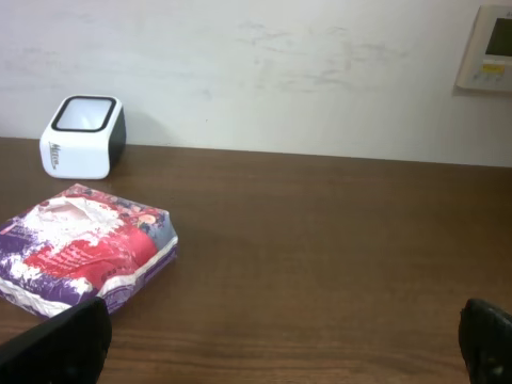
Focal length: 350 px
Quick one: fingertip distance to the small Kleenex pack @ (89,244) in cm?
Answer: 23.9
